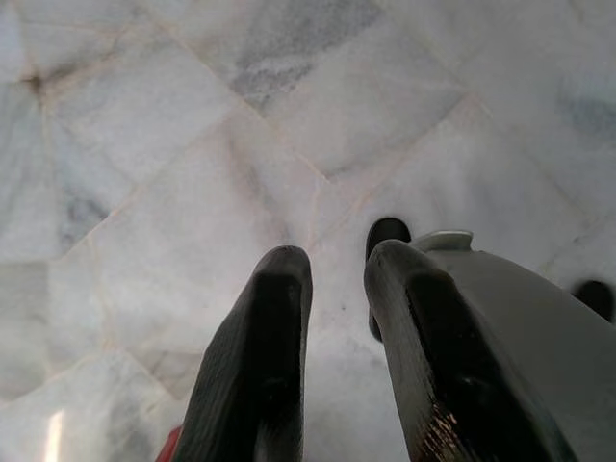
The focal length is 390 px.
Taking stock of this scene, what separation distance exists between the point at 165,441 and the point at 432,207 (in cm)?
62.7

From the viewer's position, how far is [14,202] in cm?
71.4

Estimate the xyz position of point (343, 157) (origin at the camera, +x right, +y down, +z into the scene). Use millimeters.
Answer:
(52, -121, 643)

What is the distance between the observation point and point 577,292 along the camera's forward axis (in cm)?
62.0

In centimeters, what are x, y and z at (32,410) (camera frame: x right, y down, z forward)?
(-52.3, 33.7, 73.3)

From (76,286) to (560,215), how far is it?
0.84m

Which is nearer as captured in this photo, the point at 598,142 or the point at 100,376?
the point at 598,142

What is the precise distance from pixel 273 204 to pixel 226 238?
0.332 ft

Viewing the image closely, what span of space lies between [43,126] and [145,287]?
1.124 feet

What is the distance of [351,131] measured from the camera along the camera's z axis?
0.64 meters

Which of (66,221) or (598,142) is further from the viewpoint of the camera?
(66,221)

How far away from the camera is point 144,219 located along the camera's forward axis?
0.69m

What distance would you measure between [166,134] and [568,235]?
68.3 centimetres

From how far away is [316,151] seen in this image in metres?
0.65

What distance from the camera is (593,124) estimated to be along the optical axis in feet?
1.98

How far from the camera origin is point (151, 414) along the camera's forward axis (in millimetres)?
706

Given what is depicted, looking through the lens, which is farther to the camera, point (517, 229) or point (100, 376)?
point (100, 376)

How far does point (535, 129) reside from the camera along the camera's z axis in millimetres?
613

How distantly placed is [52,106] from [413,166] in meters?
0.64

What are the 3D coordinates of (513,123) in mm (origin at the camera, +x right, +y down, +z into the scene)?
(320, -170, 615)

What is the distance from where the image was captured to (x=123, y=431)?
714 mm
